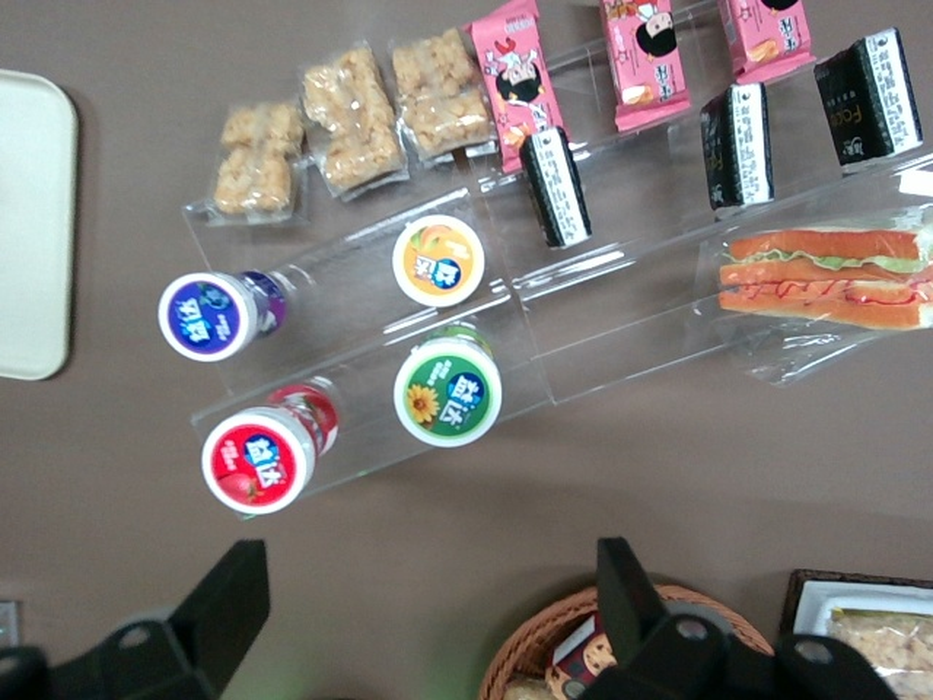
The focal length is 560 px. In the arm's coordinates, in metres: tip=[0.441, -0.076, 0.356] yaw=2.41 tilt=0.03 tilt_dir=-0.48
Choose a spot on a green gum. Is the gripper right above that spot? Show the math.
Green gum: pixel (451, 388)
Where the gripper would land: (462, 420)
Gap right in the image ≈ -0.005 m
Gap up in the image ≈ 0.017 m
Image right, in the arm's axes = (cos(yaw), sin(yaw)) = (cos(2.41), sin(2.41)) = (-0.744, 0.668)
Image up, in the arm's axes = (-sin(yaw), cos(yaw)) = (-0.668, -0.744)
Move = gap right × image right + gap up × image up = -0.005 × (-0.744, 0.668) + 0.017 × (-0.668, -0.744) = (-0.008, -0.016) m
Target = tip + move = (0.441, -0.076) + (-0.008, -0.016) = (0.433, -0.092) m
Distance to move = √((-0.008)² + (-0.016)²) = 0.018 m
Lined up (within 0.02 m)? 0.018 < 0.02, so yes
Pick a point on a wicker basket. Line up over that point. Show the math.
Wicker basket: pixel (585, 642)
Where the gripper would land: (462, 420)
Gap right in the image ≈ 0.092 m
Gap up in the image ≈ -0.243 m
Image right, in the arm's axes = (cos(yaw), sin(yaw)) = (cos(2.41), sin(2.41)) = (-0.744, 0.668)
Image up, in the arm's axes = (-sin(yaw), cos(yaw)) = (-0.668, -0.744)
Move = gap right × image right + gap up × image up = 0.092 × (-0.744, 0.668) + (-0.243) × (-0.668, -0.744) = (0.094, 0.242) m
Target = tip + move = (0.441, -0.076) + (0.094, 0.242) = (0.535, 0.166) m
Distance to move = √(0.094² + 0.242²) = 0.260 m
Lined up to begin with (within 0.02 m)? 0.260 ≥ 0.02, so no
